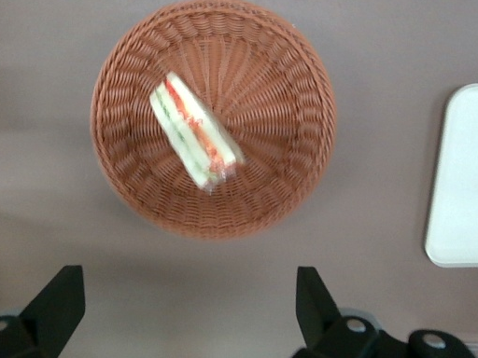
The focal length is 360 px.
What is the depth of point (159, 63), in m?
0.456
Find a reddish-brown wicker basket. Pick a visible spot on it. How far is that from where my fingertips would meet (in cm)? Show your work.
Where the fingertips would meet: at (193, 271), depth ≈ 16.3 cm
Reddish-brown wicker basket: at (247, 62), depth ≈ 45.5 cm
Ahead = object depth − fingertip depth = 45.5 − 16.3 = 29.2 cm
Right of the fingertips ≈ 4.7 cm
Down from the fingertips ≈ -17.0 cm
Distance = √(ahead² + right² + down²) = √(29.2² + 4.7² + (-17.0)²) = 34.1 cm
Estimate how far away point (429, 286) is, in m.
0.558
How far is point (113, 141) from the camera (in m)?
0.454
